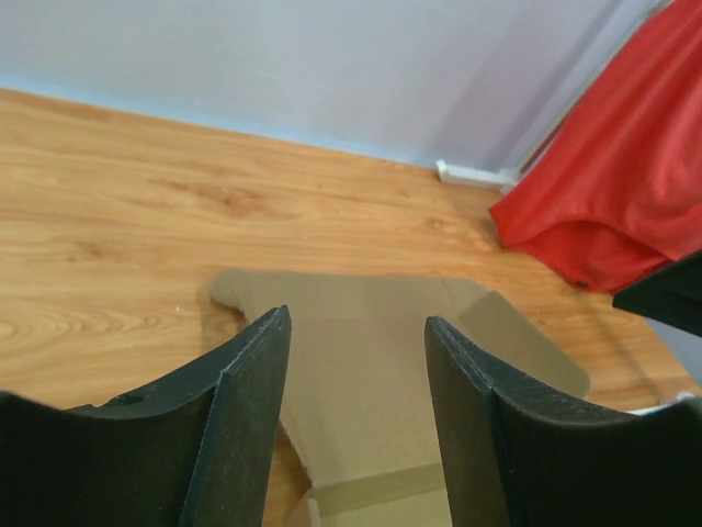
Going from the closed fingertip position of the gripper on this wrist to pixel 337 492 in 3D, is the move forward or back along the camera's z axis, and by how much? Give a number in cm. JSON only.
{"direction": "forward", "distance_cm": 16.8}

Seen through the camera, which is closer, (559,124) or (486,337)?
(486,337)

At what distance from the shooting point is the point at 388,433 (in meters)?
0.391

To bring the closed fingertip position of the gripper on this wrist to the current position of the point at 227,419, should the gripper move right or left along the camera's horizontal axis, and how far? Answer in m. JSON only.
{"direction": "left", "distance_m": 0.024}

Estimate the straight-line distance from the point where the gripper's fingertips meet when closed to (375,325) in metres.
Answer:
0.329

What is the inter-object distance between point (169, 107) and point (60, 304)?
1.094 feet

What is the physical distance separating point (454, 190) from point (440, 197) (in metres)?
0.051

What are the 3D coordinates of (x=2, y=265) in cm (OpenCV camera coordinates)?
(-29.6, -0.2, 35.2)

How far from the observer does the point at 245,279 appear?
0.444 meters

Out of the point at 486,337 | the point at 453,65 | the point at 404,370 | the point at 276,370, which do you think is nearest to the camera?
the point at 276,370

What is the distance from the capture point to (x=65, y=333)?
33.7 cm

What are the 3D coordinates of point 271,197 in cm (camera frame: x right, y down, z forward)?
(-11.0, -9.0, 54.9)

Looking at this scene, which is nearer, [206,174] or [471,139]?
[206,174]

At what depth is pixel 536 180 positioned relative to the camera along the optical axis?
1.995 ft

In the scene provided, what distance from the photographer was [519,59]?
0.684 metres

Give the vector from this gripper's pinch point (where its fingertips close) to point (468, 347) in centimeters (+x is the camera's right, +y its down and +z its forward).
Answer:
(2.9, 0.2, -4.0)

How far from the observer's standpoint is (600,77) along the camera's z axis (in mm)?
524

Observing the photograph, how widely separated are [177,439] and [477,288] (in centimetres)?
56.8

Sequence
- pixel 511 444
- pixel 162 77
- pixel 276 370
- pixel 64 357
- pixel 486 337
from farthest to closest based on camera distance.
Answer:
pixel 162 77
pixel 486 337
pixel 64 357
pixel 276 370
pixel 511 444

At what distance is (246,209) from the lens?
515 mm

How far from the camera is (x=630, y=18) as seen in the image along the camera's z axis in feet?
2.258

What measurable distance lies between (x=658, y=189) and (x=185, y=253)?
596mm

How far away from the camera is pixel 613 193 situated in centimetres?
59.6

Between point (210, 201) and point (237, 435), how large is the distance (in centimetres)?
45.0

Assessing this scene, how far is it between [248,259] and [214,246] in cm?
3.8

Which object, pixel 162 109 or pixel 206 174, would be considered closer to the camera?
pixel 206 174

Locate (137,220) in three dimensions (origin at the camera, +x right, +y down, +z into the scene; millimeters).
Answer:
(-227, -49, 439)
